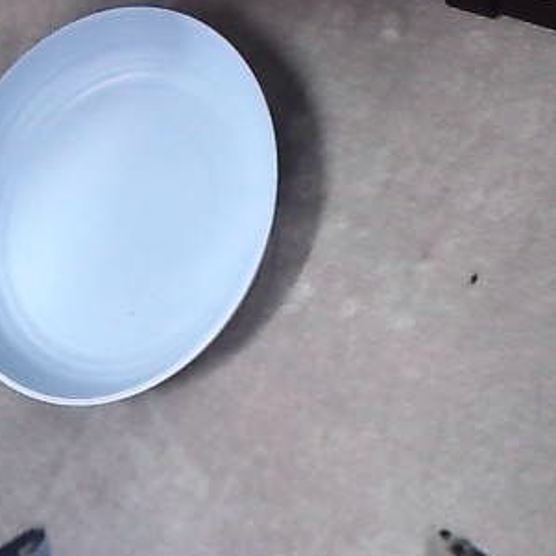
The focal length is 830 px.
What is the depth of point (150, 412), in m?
0.410
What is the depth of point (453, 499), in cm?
34.1
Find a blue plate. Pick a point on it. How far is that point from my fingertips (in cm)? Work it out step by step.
Where the fingertips would meet: at (252, 549), depth ≈ 13.4 cm
Blue plate: at (109, 200), depth ≈ 43.4 cm
Ahead = object depth - fingertip depth = 43.4 - 13.4 = 30.0 cm
Right of the fingertips ≈ -7.5 cm
Down from the fingertips ≈ -12.4 cm
Distance = √(ahead² + right² + down²) = √(30.0² + (-7.5)² + (-12.4)²) = 33.3 cm
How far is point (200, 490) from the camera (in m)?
0.393
